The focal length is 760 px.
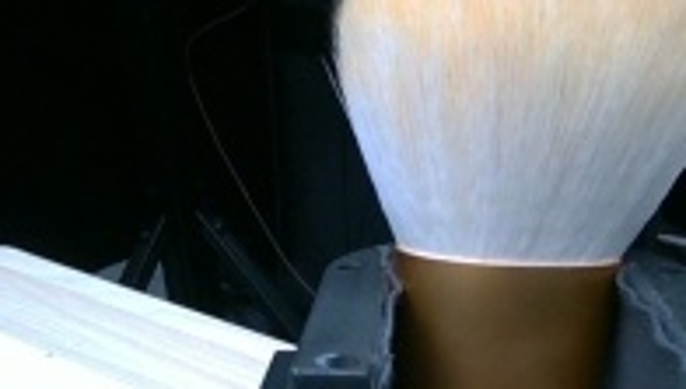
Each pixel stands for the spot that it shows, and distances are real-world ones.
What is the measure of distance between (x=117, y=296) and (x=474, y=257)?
19.37 inches

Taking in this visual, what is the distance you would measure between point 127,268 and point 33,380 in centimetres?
105.2

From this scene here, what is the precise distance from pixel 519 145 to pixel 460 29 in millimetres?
13

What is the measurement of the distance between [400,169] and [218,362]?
0.401 m

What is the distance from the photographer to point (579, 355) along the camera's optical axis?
9.0 centimetres

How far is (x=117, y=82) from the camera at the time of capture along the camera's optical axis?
137.2cm

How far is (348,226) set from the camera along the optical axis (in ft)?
4.632

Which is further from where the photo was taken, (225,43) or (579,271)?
(225,43)

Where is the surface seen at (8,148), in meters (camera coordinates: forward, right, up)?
(1.237, -0.507, 0.067)

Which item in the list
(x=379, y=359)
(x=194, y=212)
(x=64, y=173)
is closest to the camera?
(x=379, y=359)

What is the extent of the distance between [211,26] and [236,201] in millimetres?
327

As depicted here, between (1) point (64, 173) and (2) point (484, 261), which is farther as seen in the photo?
(1) point (64, 173)

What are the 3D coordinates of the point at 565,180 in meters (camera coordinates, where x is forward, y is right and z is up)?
(0.081, 0.024, 0.002)

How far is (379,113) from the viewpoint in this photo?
0.087 m

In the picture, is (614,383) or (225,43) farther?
(225,43)

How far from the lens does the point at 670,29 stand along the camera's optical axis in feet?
0.249

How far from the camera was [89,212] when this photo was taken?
1386 mm

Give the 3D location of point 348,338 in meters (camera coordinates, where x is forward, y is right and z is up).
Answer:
(0.079, 0.001, -0.015)

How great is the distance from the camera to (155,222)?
1.444 m

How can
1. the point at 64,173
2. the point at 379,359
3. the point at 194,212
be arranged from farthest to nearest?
the point at 194,212 → the point at 64,173 → the point at 379,359

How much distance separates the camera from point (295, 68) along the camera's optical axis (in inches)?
52.42

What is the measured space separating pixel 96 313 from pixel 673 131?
19.42 inches

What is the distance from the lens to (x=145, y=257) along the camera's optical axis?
4.741 feet
